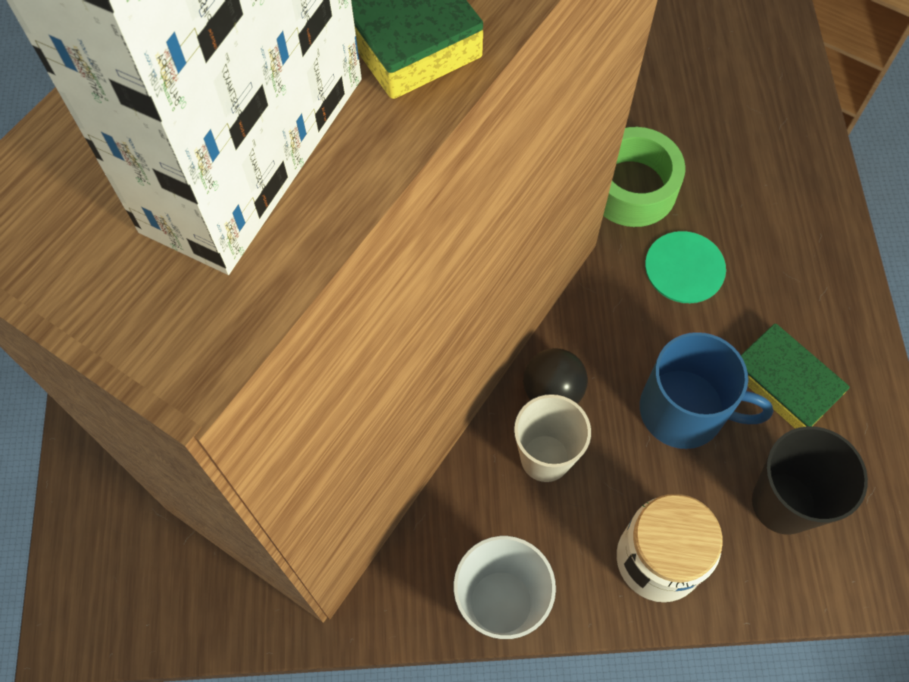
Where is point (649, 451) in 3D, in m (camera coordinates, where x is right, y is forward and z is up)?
(0.203, 1.044, -0.115)

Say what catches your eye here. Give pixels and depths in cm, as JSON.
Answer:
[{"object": "mug", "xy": [698, 389], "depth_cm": 106.8}, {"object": "coaster", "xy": [685, 267], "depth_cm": 112.9}]

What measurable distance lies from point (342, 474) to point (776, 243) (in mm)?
644

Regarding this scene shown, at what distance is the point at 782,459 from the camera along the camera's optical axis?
0.997 meters

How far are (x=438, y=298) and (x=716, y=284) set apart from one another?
0.515 m

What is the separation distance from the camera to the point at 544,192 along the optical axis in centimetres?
80.7

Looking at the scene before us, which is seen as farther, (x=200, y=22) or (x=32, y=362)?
(x=32, y=362)

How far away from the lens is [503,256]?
0.802 m

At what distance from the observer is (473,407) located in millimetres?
1031

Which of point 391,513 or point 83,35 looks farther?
point 391,513

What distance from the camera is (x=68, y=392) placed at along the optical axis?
0.618 m

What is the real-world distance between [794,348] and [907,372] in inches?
5.14

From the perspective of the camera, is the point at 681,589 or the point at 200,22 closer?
the point at 200,22

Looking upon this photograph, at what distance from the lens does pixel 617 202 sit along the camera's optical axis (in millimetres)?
1121

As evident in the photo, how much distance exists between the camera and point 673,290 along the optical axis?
1.117m

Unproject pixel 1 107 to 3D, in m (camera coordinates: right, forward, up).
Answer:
(-1.080, 2.391, 0.555)

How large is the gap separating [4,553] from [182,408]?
1.687 m

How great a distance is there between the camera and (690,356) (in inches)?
40.99
